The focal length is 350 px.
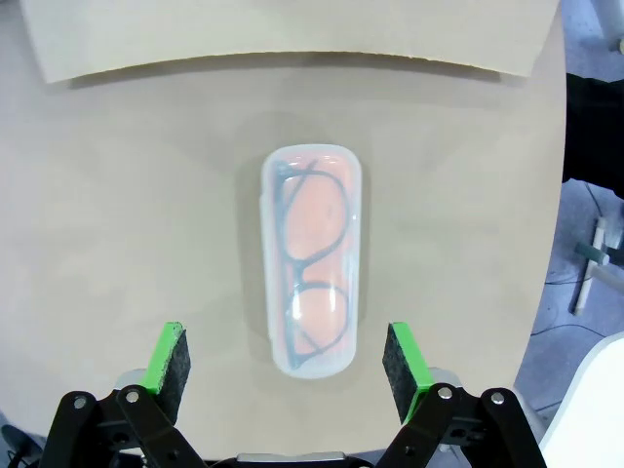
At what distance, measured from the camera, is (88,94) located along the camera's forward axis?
0.198 m

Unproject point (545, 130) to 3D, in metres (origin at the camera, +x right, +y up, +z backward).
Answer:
(0.192, 0.091, -0.236)

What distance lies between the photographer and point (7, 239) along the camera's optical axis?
22.0 centimetres

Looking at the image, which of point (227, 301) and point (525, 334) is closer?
point (227, 301)

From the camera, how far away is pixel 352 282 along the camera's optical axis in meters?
0.258

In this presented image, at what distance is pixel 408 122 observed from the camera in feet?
0.743

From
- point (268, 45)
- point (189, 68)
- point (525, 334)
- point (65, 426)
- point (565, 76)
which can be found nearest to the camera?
point (65, 426)

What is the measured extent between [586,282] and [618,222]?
1.217ft

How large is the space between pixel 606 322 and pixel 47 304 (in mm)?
2334

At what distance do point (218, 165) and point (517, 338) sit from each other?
310 millimetres

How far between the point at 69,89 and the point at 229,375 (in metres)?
0.258

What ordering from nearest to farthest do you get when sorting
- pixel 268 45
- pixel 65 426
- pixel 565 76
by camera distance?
pixel 65 426 → pixel 268 45 → pixel 565 76

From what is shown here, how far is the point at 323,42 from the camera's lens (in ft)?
0.600

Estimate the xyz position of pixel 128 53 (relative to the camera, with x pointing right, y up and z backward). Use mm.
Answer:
(-110, 112, -171)

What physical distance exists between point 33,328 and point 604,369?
2.278 ft

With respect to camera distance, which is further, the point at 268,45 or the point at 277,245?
the point at 277,245

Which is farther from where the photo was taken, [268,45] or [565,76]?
[565,76]

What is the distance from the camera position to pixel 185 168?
22.2cm

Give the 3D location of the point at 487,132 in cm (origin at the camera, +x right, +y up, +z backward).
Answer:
(13.0, 8.1, -23.3)

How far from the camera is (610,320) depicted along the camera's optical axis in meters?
1.489

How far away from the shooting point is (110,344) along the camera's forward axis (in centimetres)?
25.7

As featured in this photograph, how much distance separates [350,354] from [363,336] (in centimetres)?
1.9

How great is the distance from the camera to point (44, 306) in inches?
9.51
